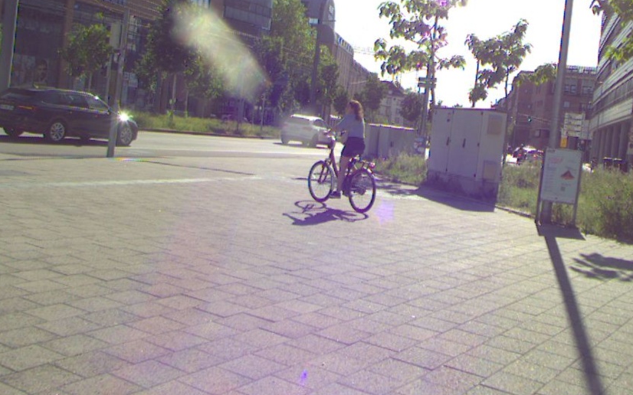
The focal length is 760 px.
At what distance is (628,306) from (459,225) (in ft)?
15.8

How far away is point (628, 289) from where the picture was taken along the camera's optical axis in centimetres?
740

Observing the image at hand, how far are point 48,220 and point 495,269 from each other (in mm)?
4809

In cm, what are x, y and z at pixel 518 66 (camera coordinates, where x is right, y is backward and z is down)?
(883, -3204, -550)

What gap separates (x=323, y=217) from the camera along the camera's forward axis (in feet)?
35.5

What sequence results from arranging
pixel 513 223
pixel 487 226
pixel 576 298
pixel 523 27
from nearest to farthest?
pixel 576 298, pixel 487 226, pixel 513 223, pixel 523 27

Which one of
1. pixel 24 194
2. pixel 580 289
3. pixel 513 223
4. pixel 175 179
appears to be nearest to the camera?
pixel 580 289

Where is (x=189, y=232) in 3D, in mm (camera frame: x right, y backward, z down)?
(-1366, -8533, 355)

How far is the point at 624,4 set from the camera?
45.8 feet

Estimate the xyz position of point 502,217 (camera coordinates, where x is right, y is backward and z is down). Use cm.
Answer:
(327, -1307, 33)

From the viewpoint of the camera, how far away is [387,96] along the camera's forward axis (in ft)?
226

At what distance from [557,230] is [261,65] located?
36.1 metres

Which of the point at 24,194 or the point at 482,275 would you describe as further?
the point at 24,194

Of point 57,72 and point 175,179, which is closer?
point 175,179

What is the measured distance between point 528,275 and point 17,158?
1220 centimetres

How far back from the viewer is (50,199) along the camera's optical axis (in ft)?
33.3

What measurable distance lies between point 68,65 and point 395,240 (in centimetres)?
6550

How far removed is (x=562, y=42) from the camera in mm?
12353

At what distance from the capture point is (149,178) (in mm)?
13882

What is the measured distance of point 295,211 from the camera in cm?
1118

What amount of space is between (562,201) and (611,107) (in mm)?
58343

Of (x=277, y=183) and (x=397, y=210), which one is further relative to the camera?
(x=277, y=183)

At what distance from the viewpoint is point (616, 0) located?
14852 millimetres
